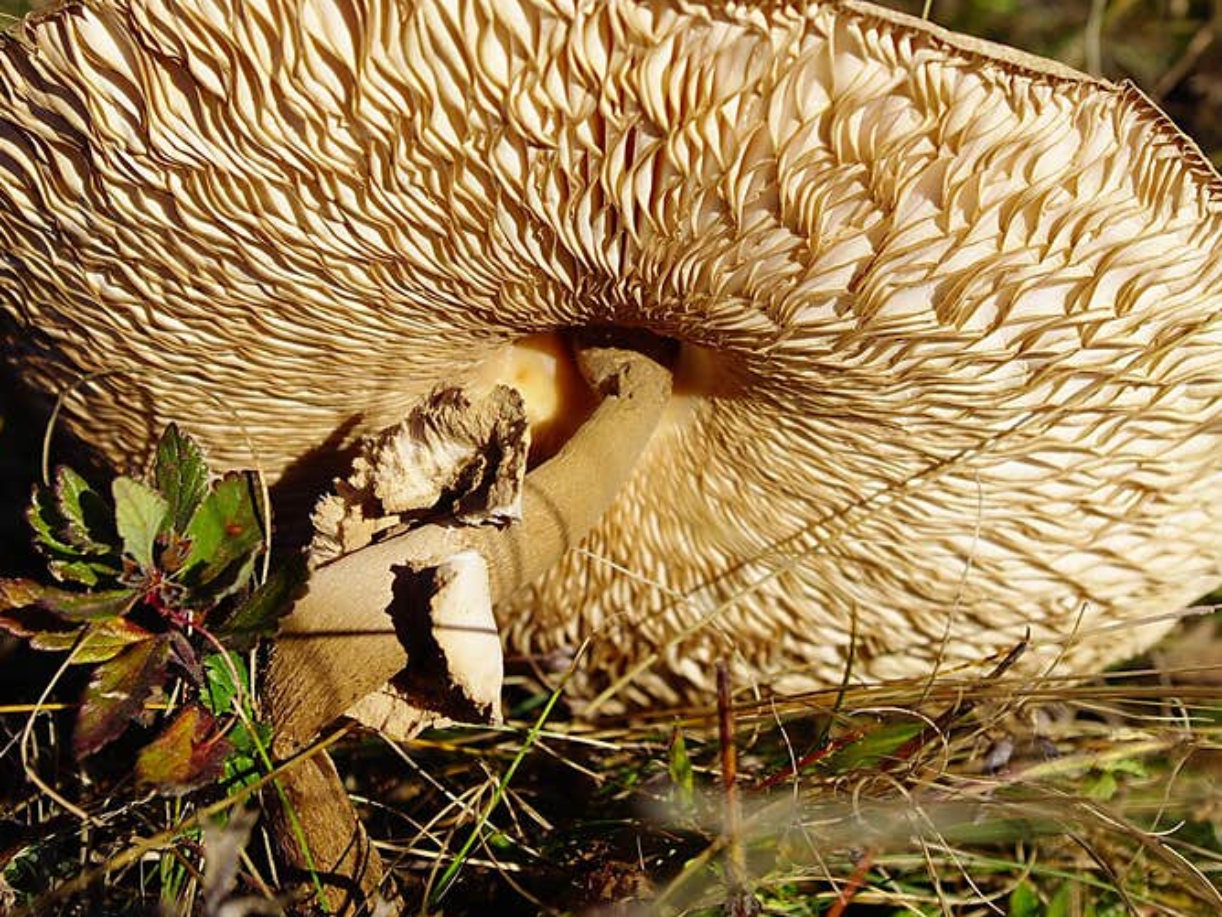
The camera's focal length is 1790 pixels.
<question>Please work out how wide the small plant is. (in inches)</question>
<answer>Approx. 1.4 inches</answer>
<question>Please work out how wide the mushroom stem at (x=516, y=557) is. (in inches)</question>
<answer>Approx. 0.6 inches</answer>
<question>how far is it the serrated leaf at (x=55, y=599) to the reddish leaf at (x=119, y=694)
(in inches)</question>
<answer>Approx. 0.5 inches</answer>
<question>Tell me how far into the scene the mushroom stem at (x=516, y=557) sits, measured from the camera. (in inches)</question>
<answer>Approx. 9.4 inches</answer>
